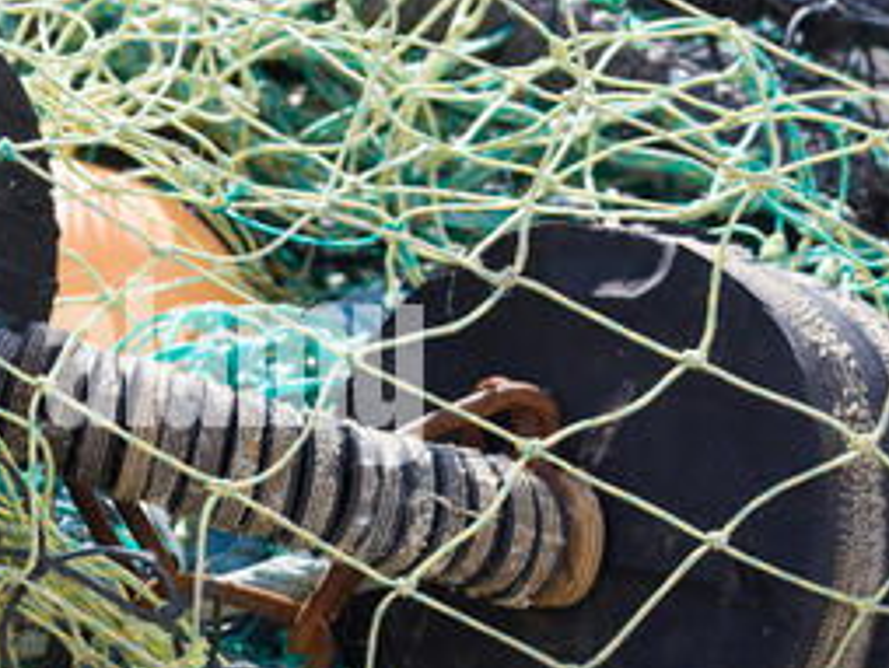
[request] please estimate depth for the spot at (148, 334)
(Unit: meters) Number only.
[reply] 1.86
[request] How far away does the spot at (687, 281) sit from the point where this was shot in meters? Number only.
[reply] 1.79
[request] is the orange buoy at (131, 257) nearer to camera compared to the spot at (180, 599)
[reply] No
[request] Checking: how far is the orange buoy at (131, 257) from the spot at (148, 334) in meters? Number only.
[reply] 0.14
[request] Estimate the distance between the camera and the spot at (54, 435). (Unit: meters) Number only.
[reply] 1.68
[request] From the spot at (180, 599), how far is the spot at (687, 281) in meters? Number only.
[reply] 0.33
